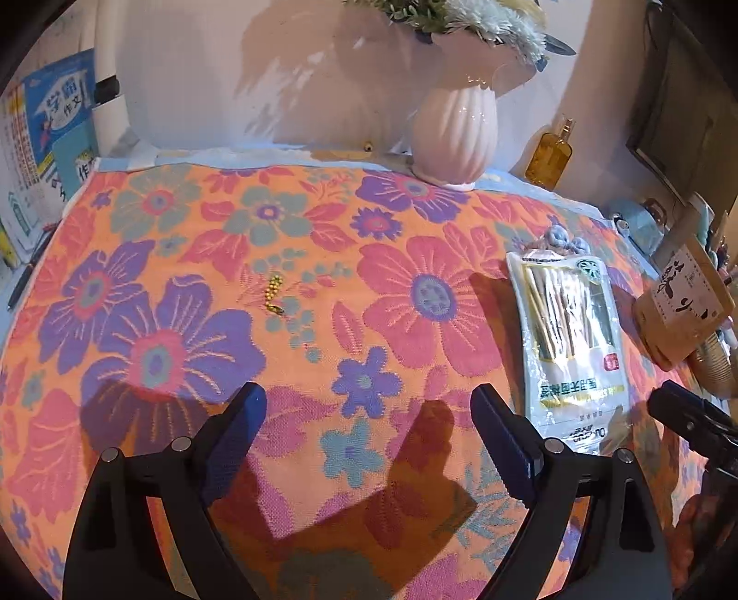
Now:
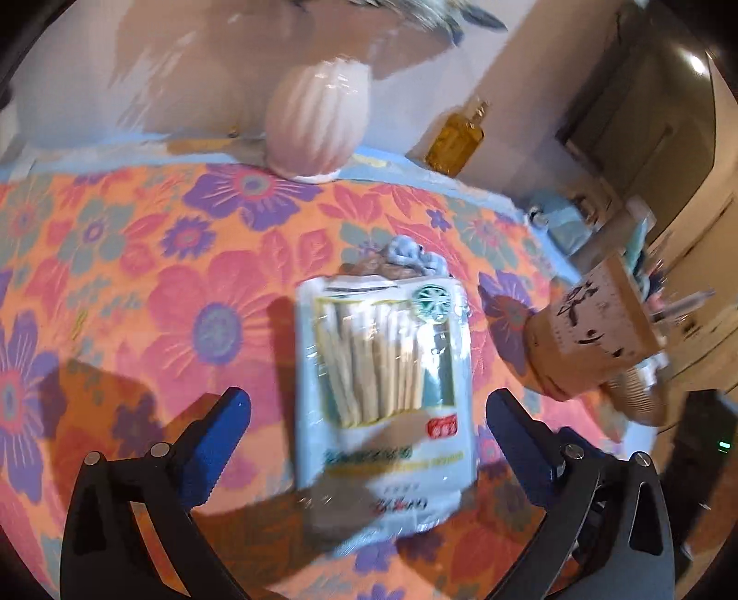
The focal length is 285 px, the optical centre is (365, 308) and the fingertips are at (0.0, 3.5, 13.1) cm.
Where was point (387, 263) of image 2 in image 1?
[551, 245]
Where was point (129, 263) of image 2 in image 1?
[325, 239]
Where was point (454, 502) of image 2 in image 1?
[622, 431]
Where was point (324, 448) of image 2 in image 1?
[540, 380]
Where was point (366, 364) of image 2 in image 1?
[560, 312]
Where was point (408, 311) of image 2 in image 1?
[577, 275]
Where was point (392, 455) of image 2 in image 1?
[584, 385]
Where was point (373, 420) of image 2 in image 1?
[570, 355]
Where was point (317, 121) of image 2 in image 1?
[468, 135]
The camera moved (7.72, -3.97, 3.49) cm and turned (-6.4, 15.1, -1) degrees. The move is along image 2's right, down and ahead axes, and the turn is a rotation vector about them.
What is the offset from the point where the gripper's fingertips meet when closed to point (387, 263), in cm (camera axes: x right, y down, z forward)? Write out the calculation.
Same point in image 1: (551, 245)
Lens distortion: too large to triangulate
Estimated depth ≈ 16.4 cm
Right of the camera = (x - centre x) · depth / focal length = (387 - 365) · 16.4 / 285 = 1.3 cm
Down from the camera = (y - centre y) · depth / focal length = (263 - 308) · 16.4 / 285 = -2.6 cm
Offset = (right, down, depth) - fingertips = (1.3, -2.6, 16.4) - (0.0, 3.5, 13.1) = (1.3, -6.1, 3.3) cm
Between the fingers? no
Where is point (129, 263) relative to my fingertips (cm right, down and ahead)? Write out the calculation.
Same point in image 1: (325, 239)
Lens distortion: too large to triangulate
Estimated depth ≈ 13.4 cm
Right of the camera ≈ -15.2 cm
Down from the camera ≈ -2.9 cm
Offset = (right, down, depth) - fingertips = (-15.2, -2.9, 13.4) - (0.0, 3.5, 13.1) = (-15.2, -6.4, 0.3) cm
Between the fingers? no
